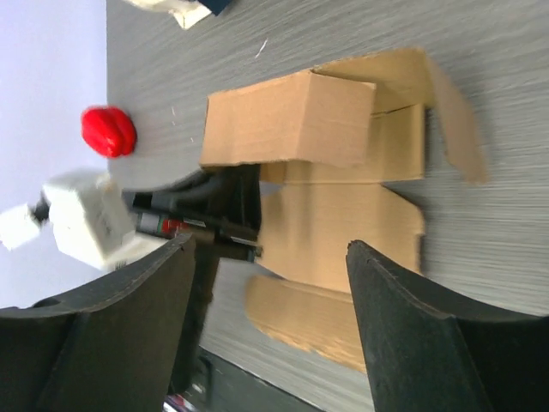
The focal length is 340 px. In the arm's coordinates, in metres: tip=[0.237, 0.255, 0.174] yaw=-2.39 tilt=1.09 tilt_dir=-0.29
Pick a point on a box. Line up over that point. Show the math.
Box: at (334, 129)
Going straight down, the gripper lands at: (412, 228)
Gap right in the picture ≈ -0.013 m
Gap up in the picture ≈ 0.065 m
Picture right, in the arm's axes = (cos(yaw), sin(yaw)) = (cos(-2.39), sin(-2.39)) = (-0.731, -0.683)
Picture up, in the arm's axes = (-sin(yaw), cos(yaw)) = (0.683, -0.731)
Move = gap right × picture right + gap up × picture up = -0.013 × (-0.731, -0.683) + 0.065 × (0.683, -0.731) = (0.054, -0.039) m
Goal = tip + move = (0.237, 0.255) + (0.054, -0.039) = (0.291, 0.216) m
Distance to move = √(0.054² + (-0.039)²) = 0.067 m
Already lined up (within 0.02 m)? 0.067 ≥ 0.02, so no
